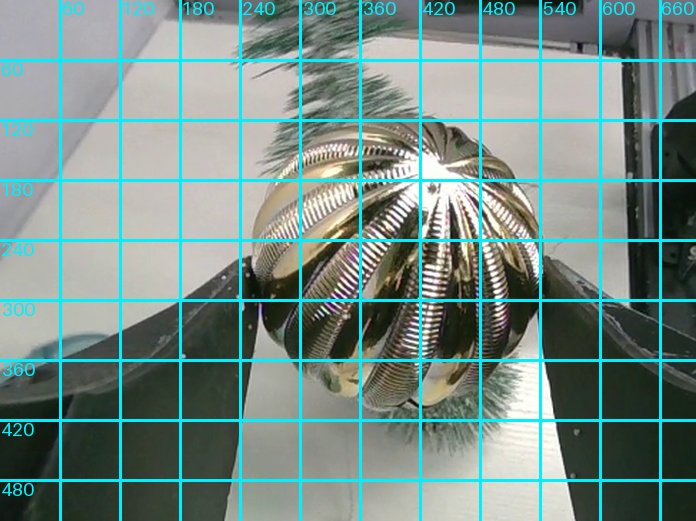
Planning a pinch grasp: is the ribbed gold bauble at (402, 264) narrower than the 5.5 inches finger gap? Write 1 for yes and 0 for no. 1
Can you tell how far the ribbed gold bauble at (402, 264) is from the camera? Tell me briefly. Looks like 5 inches.
